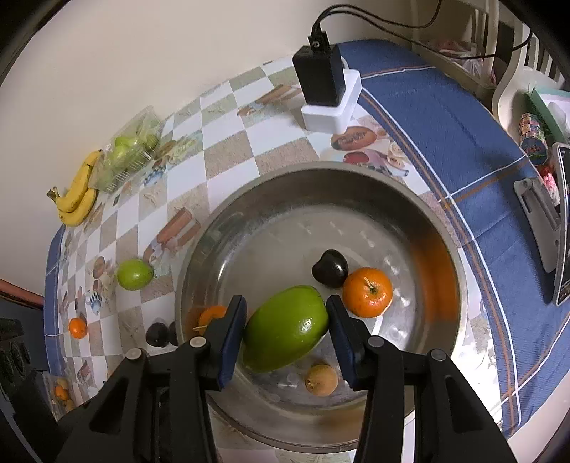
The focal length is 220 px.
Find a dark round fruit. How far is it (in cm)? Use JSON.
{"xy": [330, 267], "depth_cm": 15.6}
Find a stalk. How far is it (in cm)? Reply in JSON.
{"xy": [372, 288], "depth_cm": 13.5}
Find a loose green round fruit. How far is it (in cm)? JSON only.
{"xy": [134, 274], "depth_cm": 20.8}
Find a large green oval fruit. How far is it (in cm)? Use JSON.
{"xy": [285, 328], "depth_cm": 9.4}
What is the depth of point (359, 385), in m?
0.06
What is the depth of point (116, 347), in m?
0.22
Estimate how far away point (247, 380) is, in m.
0.16
